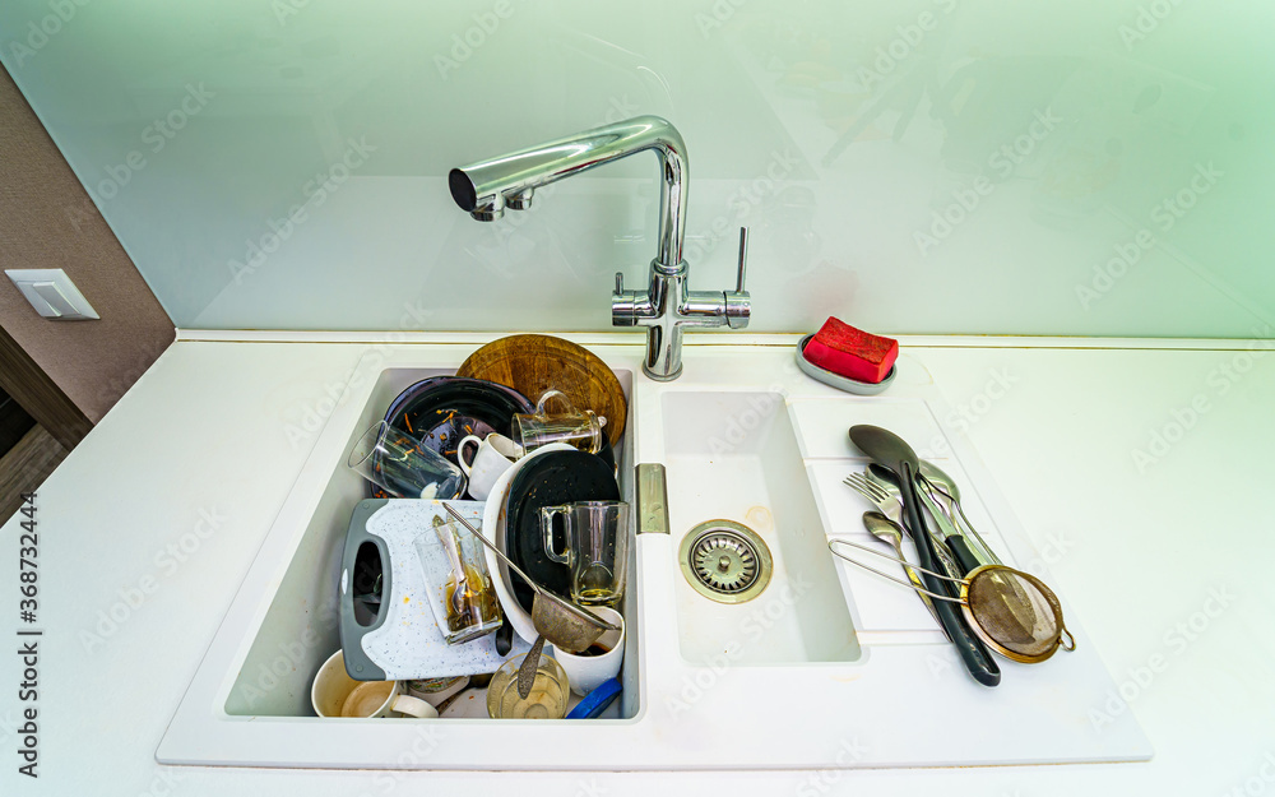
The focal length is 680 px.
what depth is the metal tea strainer at 996,606 at
Answer in meters. A rough figure will do.
0.63
larger object among the metal tea strainer at 996,606 and the white bowl at 497,537?
metal tea strainer
How wide do my fingers need to spread to hold the metal tea strainer at 996,606 in meters? A rough figure will do.
0.07
Set the gripper width for the metal ladle: how wide is it in meters? A rough figure will do.
0.08
